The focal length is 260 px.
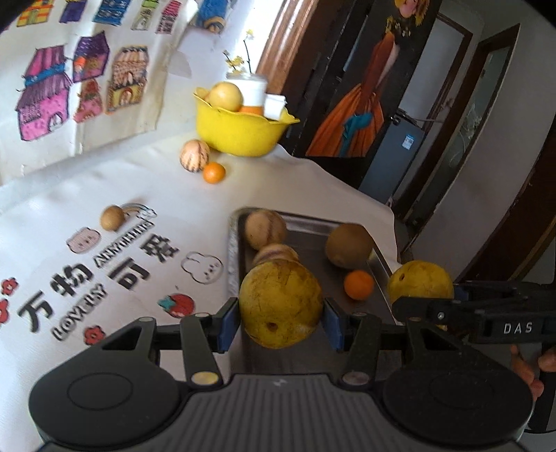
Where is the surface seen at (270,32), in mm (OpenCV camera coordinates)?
(-26, -470, 438)

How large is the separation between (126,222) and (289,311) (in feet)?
0.73

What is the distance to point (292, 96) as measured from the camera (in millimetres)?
625

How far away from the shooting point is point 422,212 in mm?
2145

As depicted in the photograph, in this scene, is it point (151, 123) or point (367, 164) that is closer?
point (151, 123)

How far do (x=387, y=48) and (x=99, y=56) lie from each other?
3.402ft

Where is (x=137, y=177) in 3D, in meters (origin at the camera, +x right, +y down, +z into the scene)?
(-0.205, -0.091, 0.317)

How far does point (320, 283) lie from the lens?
28.0cm

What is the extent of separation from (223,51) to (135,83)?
232 millimetres

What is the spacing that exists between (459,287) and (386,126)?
133.9 cm

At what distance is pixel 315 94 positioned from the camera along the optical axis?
70.3cm

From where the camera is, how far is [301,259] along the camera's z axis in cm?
30.1

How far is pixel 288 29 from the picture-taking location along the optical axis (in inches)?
16.58

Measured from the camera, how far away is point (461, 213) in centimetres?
111.8

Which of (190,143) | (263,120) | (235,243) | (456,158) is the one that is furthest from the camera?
(456,158)

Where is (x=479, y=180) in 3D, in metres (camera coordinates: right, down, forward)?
(1.026, -0.316, 1.021)

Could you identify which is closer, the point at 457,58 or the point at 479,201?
the point at 479,201

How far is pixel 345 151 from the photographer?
1.10 meters

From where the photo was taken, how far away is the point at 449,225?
120.9 cm

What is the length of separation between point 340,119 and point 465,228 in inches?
31.28

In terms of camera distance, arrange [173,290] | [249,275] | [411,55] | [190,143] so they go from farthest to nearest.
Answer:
1. [411,55]
2. [190,143]
3. [173,290]
4. [249,275]

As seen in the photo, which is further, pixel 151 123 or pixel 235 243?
pixel 151 123

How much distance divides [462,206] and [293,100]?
106.8 cm
